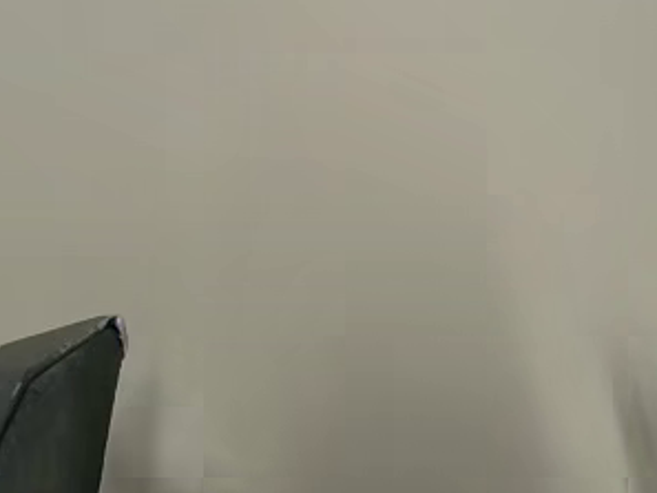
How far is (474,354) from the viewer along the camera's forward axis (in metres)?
0.130

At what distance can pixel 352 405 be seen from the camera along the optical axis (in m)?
0.124

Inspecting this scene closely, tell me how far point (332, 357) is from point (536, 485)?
0.034 m

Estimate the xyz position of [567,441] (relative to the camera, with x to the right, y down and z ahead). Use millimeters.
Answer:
(33, 27, 122)

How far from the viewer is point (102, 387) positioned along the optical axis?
0.319 feet

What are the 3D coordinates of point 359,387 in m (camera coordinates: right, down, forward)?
(0.004, 0.020, 0.126)

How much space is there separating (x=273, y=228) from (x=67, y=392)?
0.064 metres

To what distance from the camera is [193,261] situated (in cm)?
13.9

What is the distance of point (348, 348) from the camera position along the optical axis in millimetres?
130

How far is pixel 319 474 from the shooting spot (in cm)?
11.7

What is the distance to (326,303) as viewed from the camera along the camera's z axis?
0.135 meters

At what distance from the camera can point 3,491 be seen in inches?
2.61

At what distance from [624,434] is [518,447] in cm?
1.6

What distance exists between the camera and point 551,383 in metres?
0.127

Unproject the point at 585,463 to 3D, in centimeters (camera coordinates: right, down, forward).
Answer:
(3.5, 3.0, 12.0)

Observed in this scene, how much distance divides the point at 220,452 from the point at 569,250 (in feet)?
0.212

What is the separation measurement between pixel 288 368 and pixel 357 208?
0.107 feet
